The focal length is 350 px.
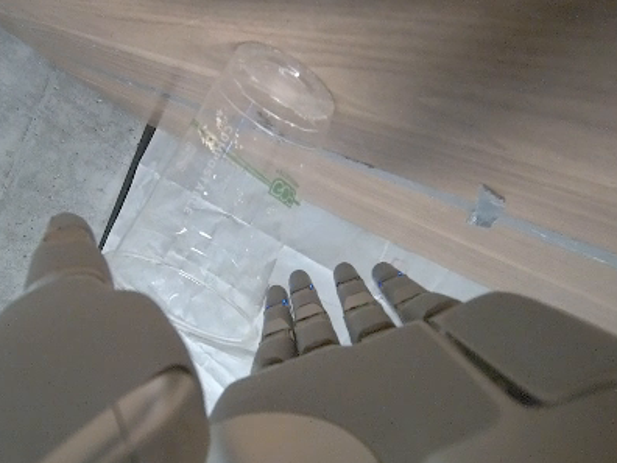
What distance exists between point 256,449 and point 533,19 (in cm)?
10.7

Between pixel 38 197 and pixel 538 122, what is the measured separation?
91.2cm

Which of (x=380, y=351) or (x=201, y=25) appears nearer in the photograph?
(x=380, y=351)

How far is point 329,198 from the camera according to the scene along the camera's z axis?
45.3 centimetres

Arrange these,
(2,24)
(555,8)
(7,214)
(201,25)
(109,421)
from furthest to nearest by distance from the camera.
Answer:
(7,214)
(2,24)
(201,25)
(555,8)
(109,421)

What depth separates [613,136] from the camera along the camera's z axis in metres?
0.118

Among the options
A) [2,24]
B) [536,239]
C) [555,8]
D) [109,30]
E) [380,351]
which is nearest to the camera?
[380,351]

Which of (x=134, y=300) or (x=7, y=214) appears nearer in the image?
(x=134, y=300)

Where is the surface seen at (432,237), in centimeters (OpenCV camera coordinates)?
(11.7, 0.7, 35.8)

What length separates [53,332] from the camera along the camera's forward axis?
0.160 feet

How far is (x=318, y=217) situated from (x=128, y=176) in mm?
513

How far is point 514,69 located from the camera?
11.2cm

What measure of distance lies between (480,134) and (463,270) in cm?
31.2

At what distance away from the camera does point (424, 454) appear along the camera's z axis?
0.052 m

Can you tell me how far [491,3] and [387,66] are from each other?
0.153 ft

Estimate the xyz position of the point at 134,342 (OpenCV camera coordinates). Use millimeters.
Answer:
(-27, 16, 50)

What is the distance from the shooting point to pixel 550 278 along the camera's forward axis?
287mm

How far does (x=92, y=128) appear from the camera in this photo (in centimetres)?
77.2

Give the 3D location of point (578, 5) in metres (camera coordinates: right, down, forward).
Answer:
(0.056, -0.044, 0.087)

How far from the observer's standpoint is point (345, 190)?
36.4 centimetres

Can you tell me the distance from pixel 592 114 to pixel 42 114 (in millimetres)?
878

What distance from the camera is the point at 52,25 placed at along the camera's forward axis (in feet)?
1.193

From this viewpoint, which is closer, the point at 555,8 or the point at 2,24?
the point at 555,8
